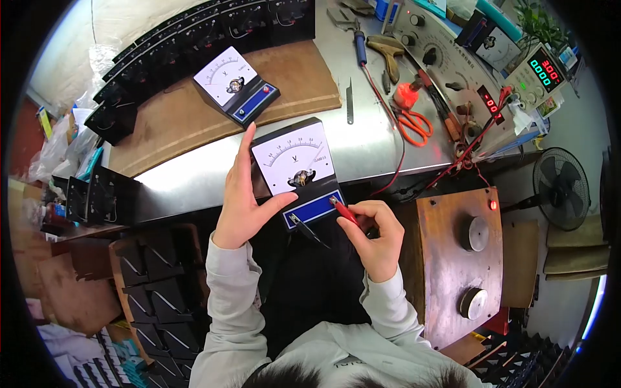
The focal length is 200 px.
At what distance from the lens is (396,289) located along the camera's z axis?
10.52 inches

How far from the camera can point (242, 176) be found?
0.239 metres

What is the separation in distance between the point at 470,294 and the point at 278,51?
806 mm

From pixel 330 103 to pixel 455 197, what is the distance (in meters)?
0.400

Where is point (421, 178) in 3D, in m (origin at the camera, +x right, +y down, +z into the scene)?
(0.318, -0.053, 0.516)

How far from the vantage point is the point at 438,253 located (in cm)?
40.4

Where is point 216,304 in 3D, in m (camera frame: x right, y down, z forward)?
(-0.153, 0.172, 0.254)

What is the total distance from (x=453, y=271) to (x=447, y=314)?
124 millimetres

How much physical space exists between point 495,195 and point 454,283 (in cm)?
32.8

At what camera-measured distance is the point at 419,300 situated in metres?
0.406

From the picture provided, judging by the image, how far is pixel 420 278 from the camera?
15.89 inches

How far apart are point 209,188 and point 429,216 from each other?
1.546ft

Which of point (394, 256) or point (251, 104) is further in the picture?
point (251, 104)

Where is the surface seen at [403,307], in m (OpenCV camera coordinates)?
(0.157, 0.193, 0.280)

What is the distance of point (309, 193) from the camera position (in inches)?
11.00

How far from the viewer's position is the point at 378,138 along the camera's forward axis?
0.326m

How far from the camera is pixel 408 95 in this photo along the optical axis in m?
0.311

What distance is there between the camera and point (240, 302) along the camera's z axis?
0.266m

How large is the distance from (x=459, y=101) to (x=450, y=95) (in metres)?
0.028

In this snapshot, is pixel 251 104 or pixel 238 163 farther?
pixel 251 104
